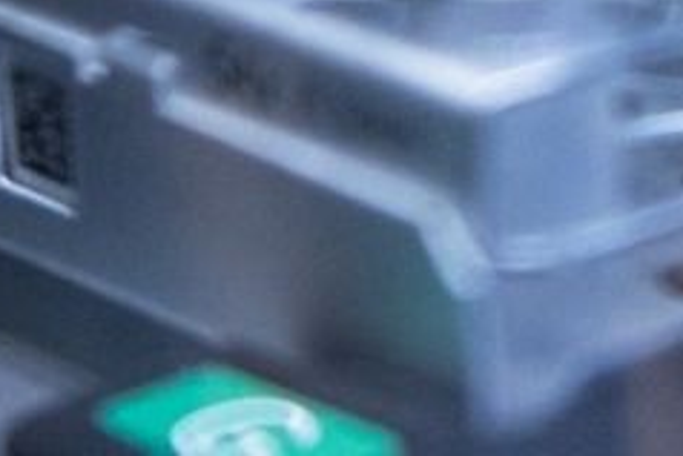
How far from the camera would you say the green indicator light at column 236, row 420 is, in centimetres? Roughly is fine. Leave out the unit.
40
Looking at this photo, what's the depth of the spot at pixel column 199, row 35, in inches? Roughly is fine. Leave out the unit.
17
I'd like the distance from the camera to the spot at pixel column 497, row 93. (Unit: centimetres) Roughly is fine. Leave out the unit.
39
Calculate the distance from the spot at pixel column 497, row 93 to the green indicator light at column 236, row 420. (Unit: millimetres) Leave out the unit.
29
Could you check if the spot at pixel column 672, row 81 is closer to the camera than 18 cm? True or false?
False.
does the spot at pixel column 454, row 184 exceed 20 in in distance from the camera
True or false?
False.
